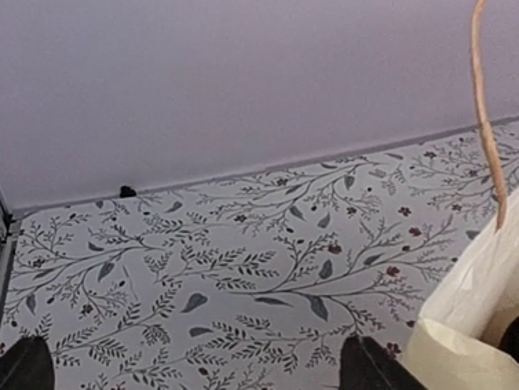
Q1. In the wrist cam, what up/down offset separates the end effector's pointing axis from the handle located at (490, 146)?
A1. Up: 1.3 cm

Q2. is the handle located at (490, 146) left of the jaws
A2. No

Q3. Find the distance between the handle located at (490, 146) and the camera.
A3. 15.5 cm

